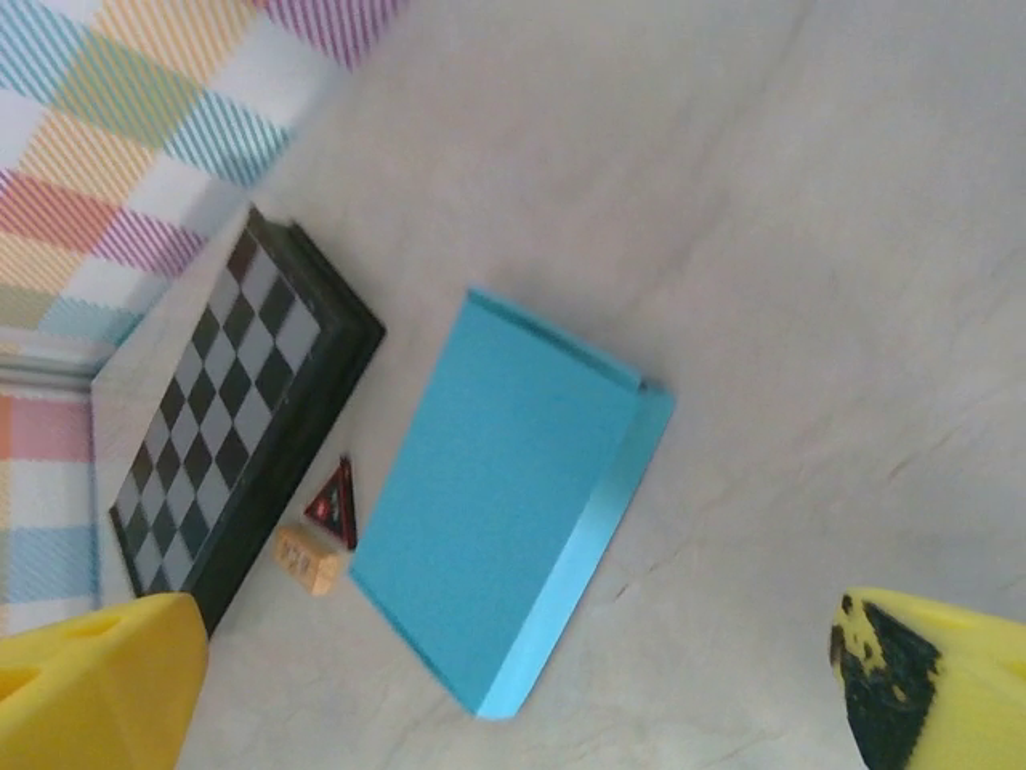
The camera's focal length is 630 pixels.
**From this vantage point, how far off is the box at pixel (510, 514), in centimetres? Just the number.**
32.9

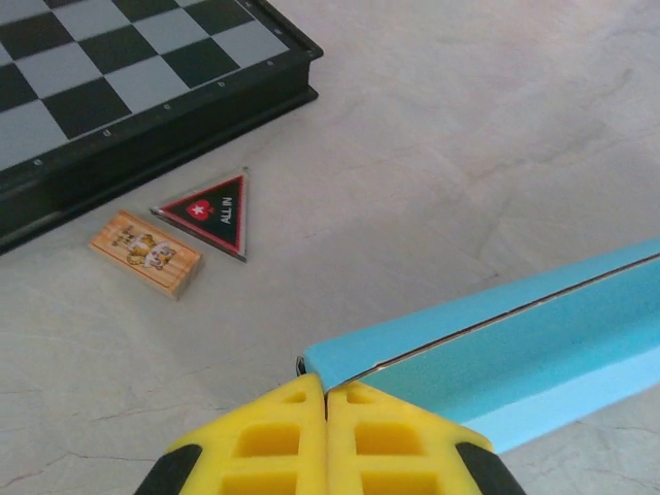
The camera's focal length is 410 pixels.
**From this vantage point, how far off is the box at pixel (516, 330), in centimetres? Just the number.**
9.9

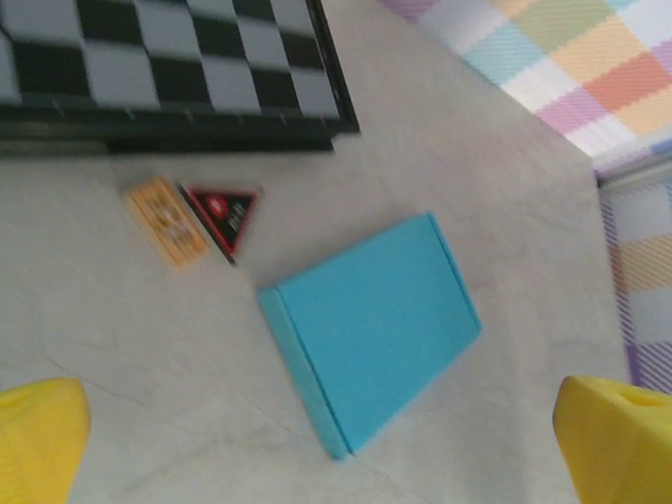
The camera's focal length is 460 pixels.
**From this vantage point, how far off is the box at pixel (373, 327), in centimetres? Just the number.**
36.9

